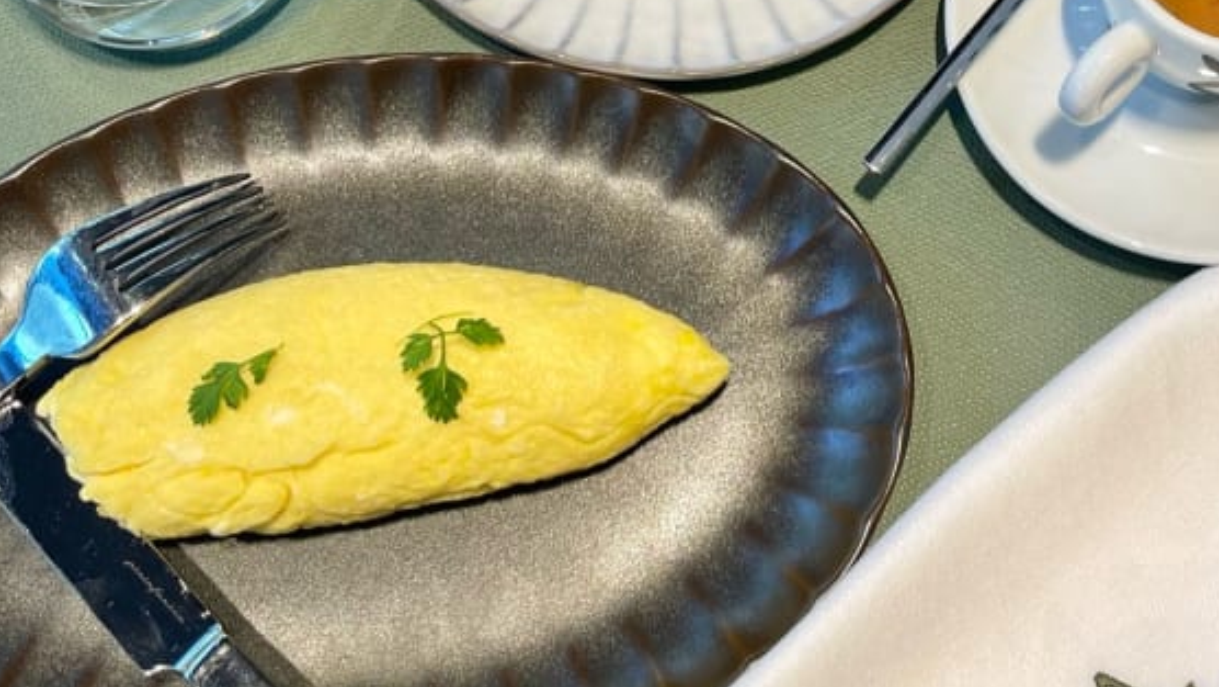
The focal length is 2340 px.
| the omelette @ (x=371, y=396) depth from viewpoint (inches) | 21 |
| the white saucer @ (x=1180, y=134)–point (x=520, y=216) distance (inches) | 6 |
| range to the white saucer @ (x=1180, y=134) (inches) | 23 |
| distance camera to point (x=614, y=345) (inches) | 21 |
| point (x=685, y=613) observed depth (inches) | 21 |
